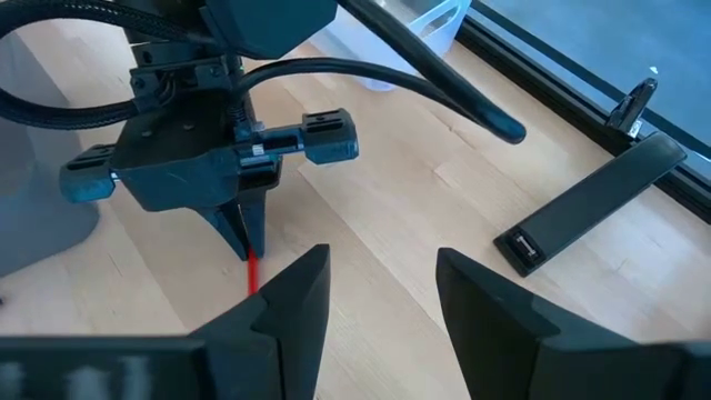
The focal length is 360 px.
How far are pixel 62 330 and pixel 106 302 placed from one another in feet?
0.101

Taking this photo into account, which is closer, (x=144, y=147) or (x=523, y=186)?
(x=144, y=147)

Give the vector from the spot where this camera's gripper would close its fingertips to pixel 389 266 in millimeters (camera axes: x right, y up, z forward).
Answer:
(16, -35, 173)

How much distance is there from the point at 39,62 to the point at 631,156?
1.730 ft

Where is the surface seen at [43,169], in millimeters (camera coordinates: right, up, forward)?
(-194, 18, 223)

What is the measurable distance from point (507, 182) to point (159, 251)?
296 mm

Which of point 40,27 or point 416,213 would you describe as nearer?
point 416,213

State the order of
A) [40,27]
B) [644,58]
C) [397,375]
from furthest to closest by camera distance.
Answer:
[644,58], [40,27], [397,375]

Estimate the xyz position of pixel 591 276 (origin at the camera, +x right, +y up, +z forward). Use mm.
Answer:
(187, -62, 283)

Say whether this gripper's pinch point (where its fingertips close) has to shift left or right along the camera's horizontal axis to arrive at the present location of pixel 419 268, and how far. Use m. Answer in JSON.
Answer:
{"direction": "right", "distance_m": 0.040}

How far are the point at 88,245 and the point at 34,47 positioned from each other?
0.253m

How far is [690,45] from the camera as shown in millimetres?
1676

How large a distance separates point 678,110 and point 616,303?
174.0 cm

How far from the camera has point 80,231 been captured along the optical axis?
0.892ft

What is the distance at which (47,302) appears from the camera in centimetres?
26.1

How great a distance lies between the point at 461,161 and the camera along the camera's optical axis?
0.329 metres

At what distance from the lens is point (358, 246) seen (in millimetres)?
289

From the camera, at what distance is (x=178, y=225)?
11.50 inches

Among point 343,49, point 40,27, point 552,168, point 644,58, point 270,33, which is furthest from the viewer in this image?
point 644,58

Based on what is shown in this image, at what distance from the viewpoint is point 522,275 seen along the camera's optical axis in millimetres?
278

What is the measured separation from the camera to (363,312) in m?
0.265

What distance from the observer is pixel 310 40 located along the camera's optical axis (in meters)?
0.391

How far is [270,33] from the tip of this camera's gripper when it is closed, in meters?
0.107

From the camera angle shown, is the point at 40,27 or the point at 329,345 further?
the point at 40,27

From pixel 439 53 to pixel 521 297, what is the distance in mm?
353

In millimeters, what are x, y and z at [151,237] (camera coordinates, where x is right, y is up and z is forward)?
(-162, -31, 287)

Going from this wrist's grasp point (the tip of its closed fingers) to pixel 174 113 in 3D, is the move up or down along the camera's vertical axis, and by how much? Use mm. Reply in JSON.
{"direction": "up", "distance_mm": 59}
